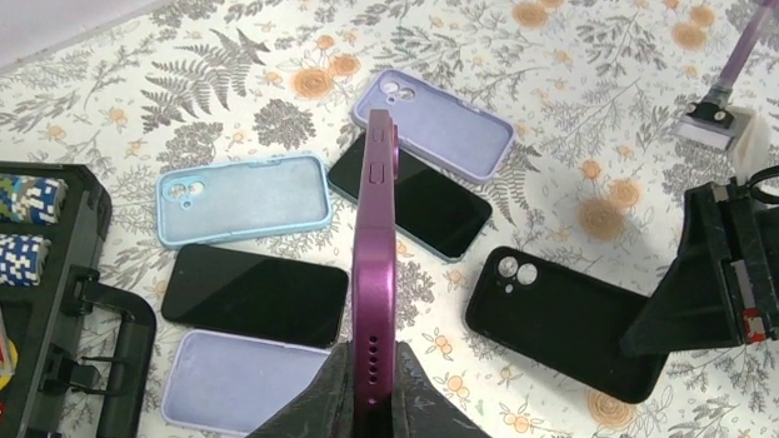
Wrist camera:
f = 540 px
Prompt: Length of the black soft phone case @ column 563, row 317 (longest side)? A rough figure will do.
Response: close to 15 centimeters

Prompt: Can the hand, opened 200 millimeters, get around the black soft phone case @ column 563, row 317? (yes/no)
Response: Yes

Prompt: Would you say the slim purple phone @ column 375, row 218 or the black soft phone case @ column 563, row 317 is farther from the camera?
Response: Probably the black soft phone case.

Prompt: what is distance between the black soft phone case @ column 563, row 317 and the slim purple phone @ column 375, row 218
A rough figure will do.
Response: Close to 33 centimeters.

